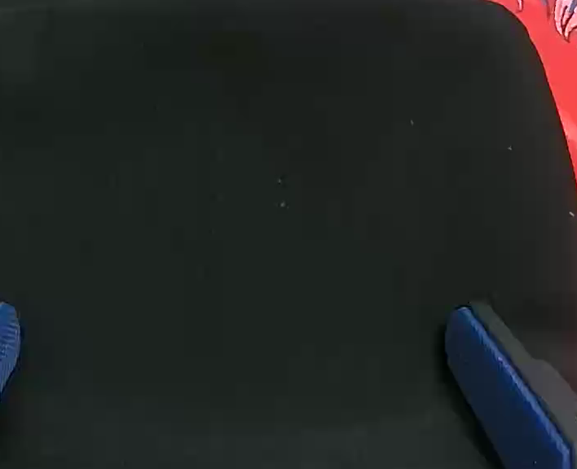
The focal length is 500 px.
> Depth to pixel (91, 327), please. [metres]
The depth is 0.100 metres.
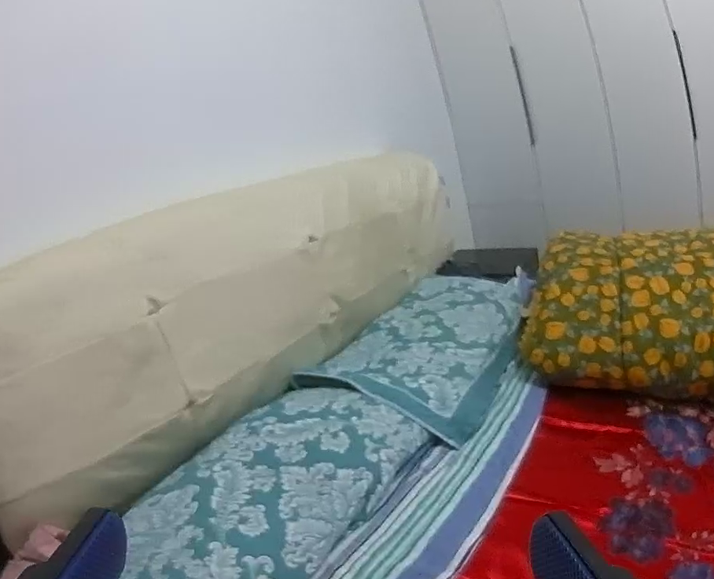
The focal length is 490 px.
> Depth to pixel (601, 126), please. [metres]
The depth is 1.931 metres.
